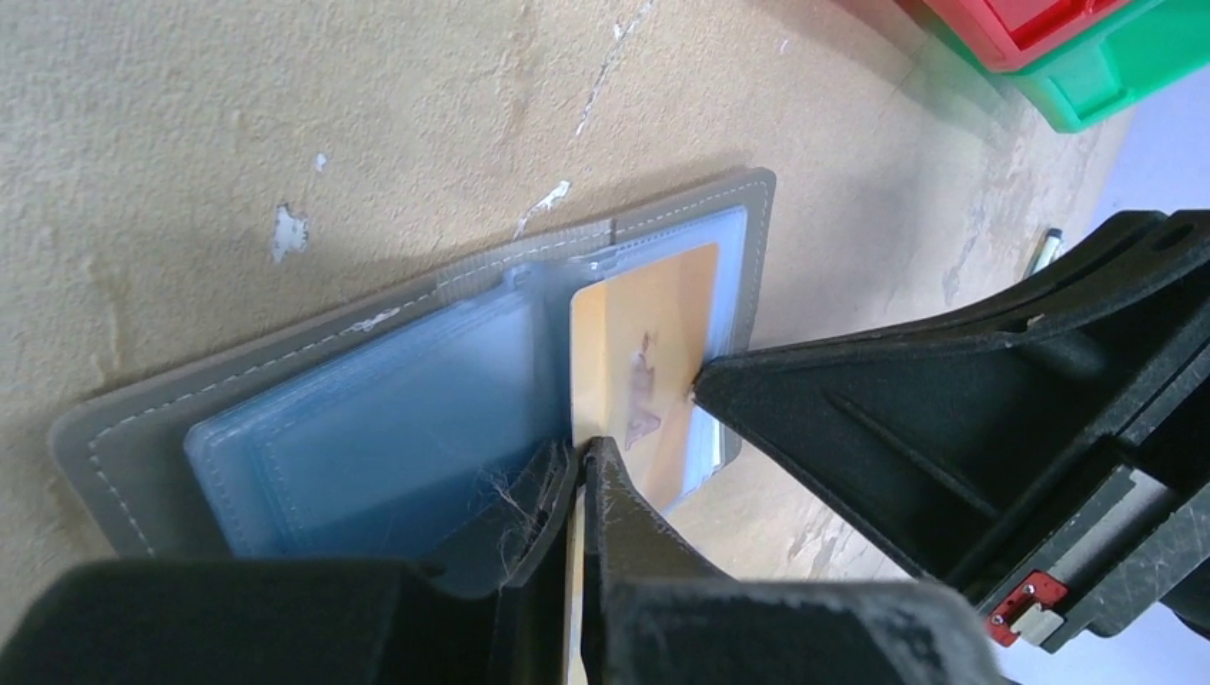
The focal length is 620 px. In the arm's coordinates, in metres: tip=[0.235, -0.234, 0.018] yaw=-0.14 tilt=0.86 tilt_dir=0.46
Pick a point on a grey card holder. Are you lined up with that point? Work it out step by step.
Grey card holder: at (119, 435)
Spot straight below the gripper: (562, 440)
Gap right in the picture ≈ -0.082 m
Gap up in the picture ≈ 0.035 m
Picture right, in the arm's axes = (cos(yaw), sin(yaw)) = (cos(-0.14), sin(-0.14)) = (0.990, -0.140)
Picture up, in the arm's axes = (-sin(yaw), cos(yaw)) = (0.140, 0.990)
Move = gap right × picture right + gap up × picture up = -0.082 × (0.990, -0.140) + 0.035 × (0.140, 0.990) = (-0.076, 0.046) m
Target = tip + move = (0.235, -0.234) + (-0.076, 0.046) = (0.159, -0.188) m
Length of the move = √((-0.076)² + 0.046²) = 0.089 m
Lined up (within 0.02 m)? 0.089 ≥ 0.02, so no
